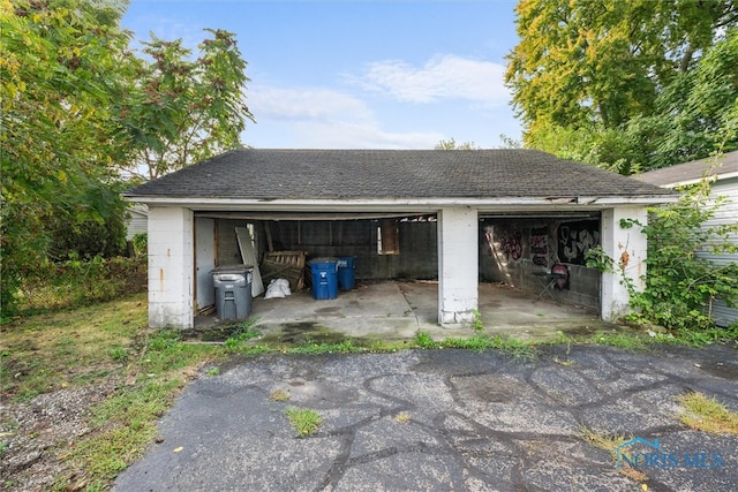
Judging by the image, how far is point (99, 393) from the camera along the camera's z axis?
351 cm

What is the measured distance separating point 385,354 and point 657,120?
15026mm

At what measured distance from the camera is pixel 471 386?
145 inches

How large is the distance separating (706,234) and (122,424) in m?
8.90

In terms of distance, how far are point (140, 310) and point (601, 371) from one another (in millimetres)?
8619

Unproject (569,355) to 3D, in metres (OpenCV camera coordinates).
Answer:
(2.90, 1.59, 4.54)

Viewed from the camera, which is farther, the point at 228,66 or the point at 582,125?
the point at 582,125

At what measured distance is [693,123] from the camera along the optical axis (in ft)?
37.7

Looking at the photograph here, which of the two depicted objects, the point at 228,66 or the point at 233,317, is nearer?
the point at 233,317

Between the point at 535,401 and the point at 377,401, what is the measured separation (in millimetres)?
1683

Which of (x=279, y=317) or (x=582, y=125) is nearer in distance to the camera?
(x=279, y=317)

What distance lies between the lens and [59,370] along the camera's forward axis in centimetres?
410

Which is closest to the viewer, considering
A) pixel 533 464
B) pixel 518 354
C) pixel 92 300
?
pixel 533 464

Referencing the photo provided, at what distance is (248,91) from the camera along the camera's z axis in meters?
9.39

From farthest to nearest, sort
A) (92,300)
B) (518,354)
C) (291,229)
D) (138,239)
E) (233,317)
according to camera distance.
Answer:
(138,239) > (291,229) > (92,300) > (233,317) > (518,354)

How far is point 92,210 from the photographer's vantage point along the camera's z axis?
18.7 ft

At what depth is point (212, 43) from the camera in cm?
814

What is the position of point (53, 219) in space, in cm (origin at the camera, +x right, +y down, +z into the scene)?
(-701, -59, 696)

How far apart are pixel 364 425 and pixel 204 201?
14.5 feet

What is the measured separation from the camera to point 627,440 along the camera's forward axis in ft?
8.73

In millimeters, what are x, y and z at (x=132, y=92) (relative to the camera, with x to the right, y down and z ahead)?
(-5187, -3357, 6859)

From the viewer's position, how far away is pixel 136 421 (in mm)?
2932

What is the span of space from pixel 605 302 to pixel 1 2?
939cm
